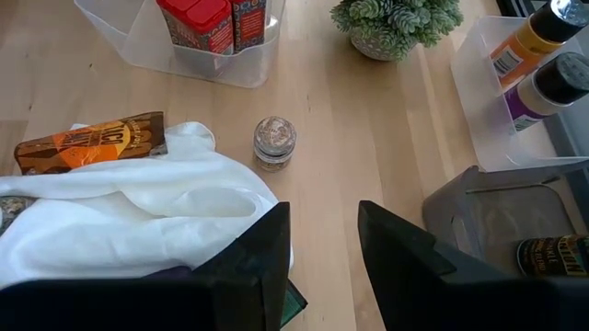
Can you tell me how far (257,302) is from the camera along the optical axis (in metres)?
0.057

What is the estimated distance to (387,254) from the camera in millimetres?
78

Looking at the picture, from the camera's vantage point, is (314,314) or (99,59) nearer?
(314,314)

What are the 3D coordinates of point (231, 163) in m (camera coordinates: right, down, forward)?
(-0.053, -0.002, 0.255)

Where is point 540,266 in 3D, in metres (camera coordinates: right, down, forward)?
(0.245, 0.099, 0.293)

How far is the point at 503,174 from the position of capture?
323 millimetres

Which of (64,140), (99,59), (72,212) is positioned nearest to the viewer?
(72,212)

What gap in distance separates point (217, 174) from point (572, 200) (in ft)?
1.358

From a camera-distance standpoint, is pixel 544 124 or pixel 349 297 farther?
pixel 544 124

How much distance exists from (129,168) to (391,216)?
0.222 metres

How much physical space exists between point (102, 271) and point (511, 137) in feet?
1.303

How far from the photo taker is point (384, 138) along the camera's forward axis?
357 mm

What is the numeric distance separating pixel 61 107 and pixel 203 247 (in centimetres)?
24.7

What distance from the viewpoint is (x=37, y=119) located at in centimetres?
31.5

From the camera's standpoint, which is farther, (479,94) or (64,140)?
(479,94)

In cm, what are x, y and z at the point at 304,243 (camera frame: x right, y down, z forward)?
(1.1, 7.8, 30.3)

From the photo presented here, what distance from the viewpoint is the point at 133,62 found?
13.57 inches

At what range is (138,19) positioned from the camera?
376mm

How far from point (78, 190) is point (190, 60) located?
180 millimetres

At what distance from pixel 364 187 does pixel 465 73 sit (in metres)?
0.215

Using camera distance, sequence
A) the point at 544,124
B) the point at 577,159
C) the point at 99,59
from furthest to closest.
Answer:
the point at 544,124 > the point at 99,59 > the point at 577,159

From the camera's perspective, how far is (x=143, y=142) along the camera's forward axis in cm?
28.6

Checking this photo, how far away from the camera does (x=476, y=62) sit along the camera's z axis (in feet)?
1.238
